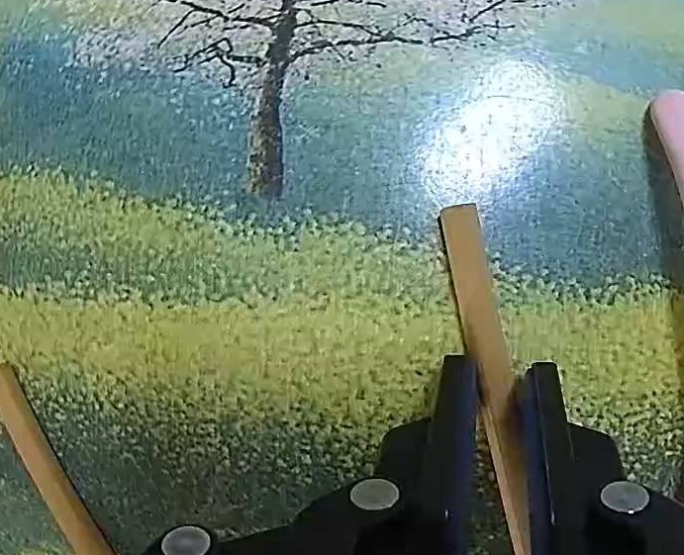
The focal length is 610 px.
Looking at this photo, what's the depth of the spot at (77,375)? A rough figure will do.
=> ~137mm
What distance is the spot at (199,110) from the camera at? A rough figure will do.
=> ~138mm
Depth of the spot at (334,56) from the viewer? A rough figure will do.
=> ~136mm
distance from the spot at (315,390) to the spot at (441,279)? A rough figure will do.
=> ~37mm
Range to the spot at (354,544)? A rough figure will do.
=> ~74mm
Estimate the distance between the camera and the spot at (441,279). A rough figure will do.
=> ~131mm
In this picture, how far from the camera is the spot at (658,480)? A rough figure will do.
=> ~123mm
